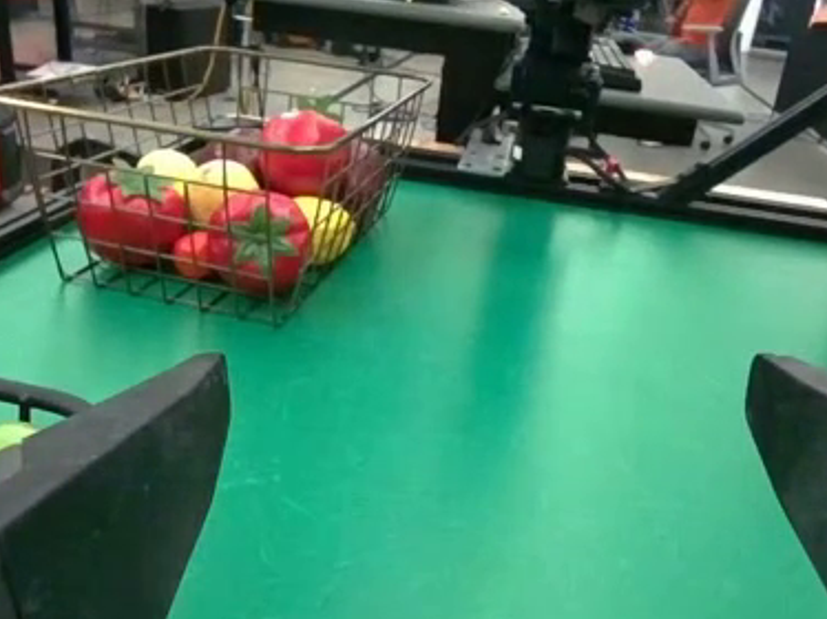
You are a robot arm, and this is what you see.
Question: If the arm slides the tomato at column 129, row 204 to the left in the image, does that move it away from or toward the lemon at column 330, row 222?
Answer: away from

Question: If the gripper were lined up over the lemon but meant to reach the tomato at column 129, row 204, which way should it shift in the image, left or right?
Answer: left

